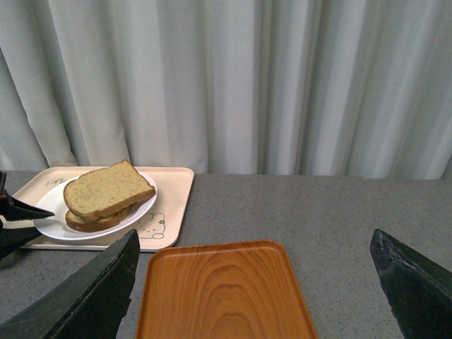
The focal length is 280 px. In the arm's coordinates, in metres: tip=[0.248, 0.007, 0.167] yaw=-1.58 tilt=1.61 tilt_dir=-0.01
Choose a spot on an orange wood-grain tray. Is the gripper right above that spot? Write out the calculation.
Orange wood-grain tray: at (236, 289)
Spot straight below the gripper: below the picture
Error right in the picture ≈ -0.001 m
Error up in the picture ≈ 0.199 m
Picture right, in the arm's axes = (cos(yaw), sin(yaw)) = (cos(-1.58), sin(-1.58)) = (-0.009, -1.000)
Picture up, in the arm's axes = (-sin(yaw), cos(yaw)) = (1.000, -0.009)
Move = error right × picture right + error up × picture up = -0.001 × (-0.009, -1.000) + 0.199 × (1.000, -0.009) = (0.199, -0.001) m
Goal = tip + move = (0.248, 0.007) + (0.199, -0.001) = (0.447, 0.006) m
Distance to move = √(0.199² + (-0.001)²) = 0.199 m
Lined up (within 0.02 m)? 0.199 ≥ 0.02, so no
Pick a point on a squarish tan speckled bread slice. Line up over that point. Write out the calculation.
Squarish tan speckled bread slice: at (101, 192)
Spot straight below the gripper: below the picture
Error right in the picture ≈ -0.231 m
Error up in the picture ≈ 0.337 m
Picture right, in the arm's axes = (cos(yaw), sin(yaw)) = (cos(-1.58), sin(-1.58)) = (-0.009, -1.000)
Picture up, in the arm's axes = (-sin(yaw), cos(yaw)) = (1.000, -0.009)
Move = error right × picture right + error up × picture up = -0.231 × (-0.009, -1.000) + 0.337 × (1.000, -0.009) = (0.339, 0.228) m
Goal = tip + move = (0.248, 0.007) + (0.339, 0.228) = (0.587, 0.235) m
Distance to move = √(0.339² + 0.228²) = 0.409 m
Lined up before moving (within 0.02 m)? 0.409 ≥ 0.02, so no
